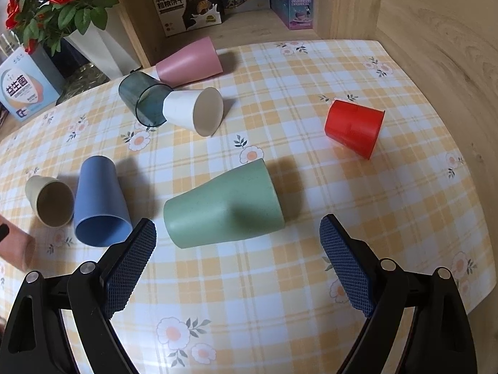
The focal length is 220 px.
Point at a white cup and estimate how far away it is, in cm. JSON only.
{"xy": [194, 110], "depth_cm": 26.1}
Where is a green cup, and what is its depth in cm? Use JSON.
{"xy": [236, 206], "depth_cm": 18.1}
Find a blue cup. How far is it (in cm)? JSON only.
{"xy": [94, 195], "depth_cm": 20.4}
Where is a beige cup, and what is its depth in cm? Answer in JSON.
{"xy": [51, 199], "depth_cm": 25.8}
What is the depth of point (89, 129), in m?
0.362
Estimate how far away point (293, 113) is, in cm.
30.9
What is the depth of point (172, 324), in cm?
18.3
